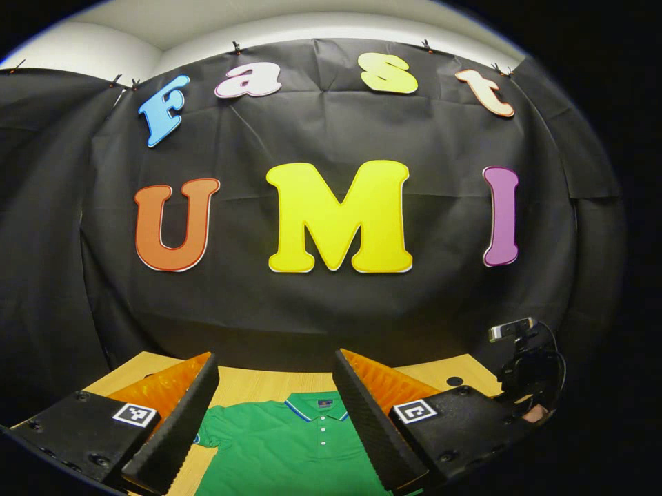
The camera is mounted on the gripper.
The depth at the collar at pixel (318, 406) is thirty-six centimetres.
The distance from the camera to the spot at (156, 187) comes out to forty-five centimetres.
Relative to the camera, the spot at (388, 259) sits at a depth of forty-nine centimetres.
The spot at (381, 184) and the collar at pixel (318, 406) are fifty-eight centimetres apart.
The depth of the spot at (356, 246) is forty-nine centimetres.
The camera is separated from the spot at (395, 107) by forty-seven centimetres.
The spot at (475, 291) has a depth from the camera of fifty-one centimetres.
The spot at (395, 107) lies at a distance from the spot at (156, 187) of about seventy-one centimetres.
